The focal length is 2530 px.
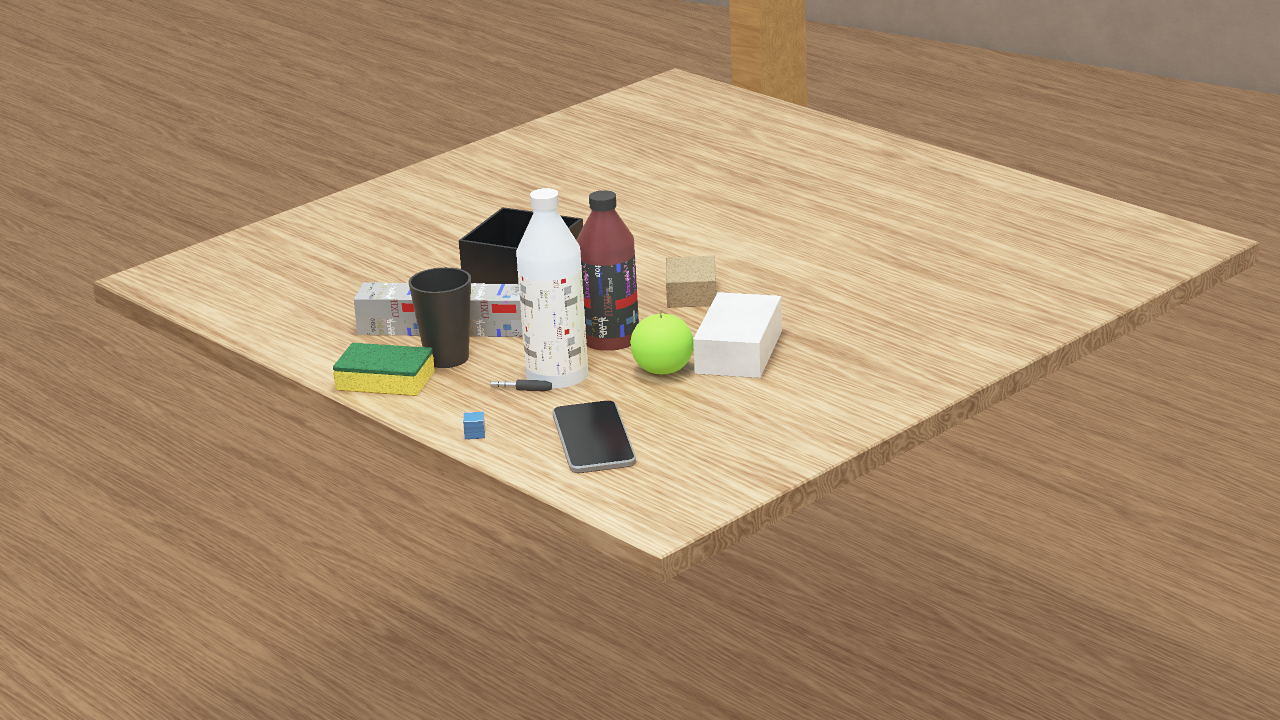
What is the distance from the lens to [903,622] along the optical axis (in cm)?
396.3

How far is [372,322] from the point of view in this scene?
288.9cm

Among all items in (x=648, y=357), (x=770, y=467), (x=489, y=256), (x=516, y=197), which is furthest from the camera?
(x=516, y=197)

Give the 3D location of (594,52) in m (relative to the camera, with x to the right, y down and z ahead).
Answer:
(-0.117, -0.794, 6.519)

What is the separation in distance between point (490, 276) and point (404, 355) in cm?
23.5

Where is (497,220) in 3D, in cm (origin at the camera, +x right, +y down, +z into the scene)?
(-17.2, -16.8, 304.5)

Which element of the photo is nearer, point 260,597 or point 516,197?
point 516,197

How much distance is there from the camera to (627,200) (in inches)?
127.01

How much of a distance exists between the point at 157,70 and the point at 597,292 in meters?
4.015

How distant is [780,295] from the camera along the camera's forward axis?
2.939 m

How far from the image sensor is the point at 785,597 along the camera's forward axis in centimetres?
404.9

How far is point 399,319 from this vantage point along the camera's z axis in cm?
288.2

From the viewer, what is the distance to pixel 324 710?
3822mm

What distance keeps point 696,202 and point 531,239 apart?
55.5 cm

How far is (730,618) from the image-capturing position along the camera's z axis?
4.000m

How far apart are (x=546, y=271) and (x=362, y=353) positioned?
24.3 centimetres

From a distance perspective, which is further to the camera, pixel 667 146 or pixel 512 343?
pixel 667 146
